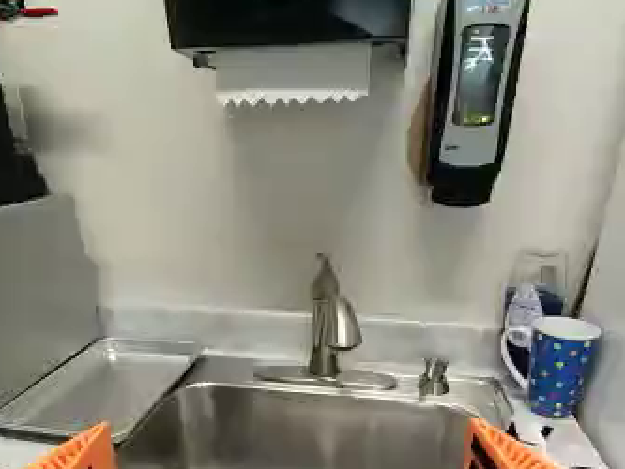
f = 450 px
1. Identify the one closer to the camera: point (12, 454) or point (618, 77).
Point (12, 454).
2. How far away from the viewer does point (314, 462) sit in centimeters? A rough figure will do. Say it as you would aloud.
Seventy-five centimetres.
3. Report the depth value at point (66, 136). (Unit: centimeters) A rough figure will do. Say it as you would aloud.
Eighty-nine centimetres.
4. What's the depth of point (94, 357) in this frame in centimeters? A rough figure will do. Say it as you would aloud.
Eighty-five centimetres.
5. What's the range from the camera to point (381, 77) in centimeters? A rough figure will do. Say it as you would aloud.
Eighty centimetres.
6. Tell me how far into the scene point (333, 458) sits, measured from the camera. (Unit: centimeters) A rough figure will do. Say it as you would aloud.
Seventy-five centimetres.
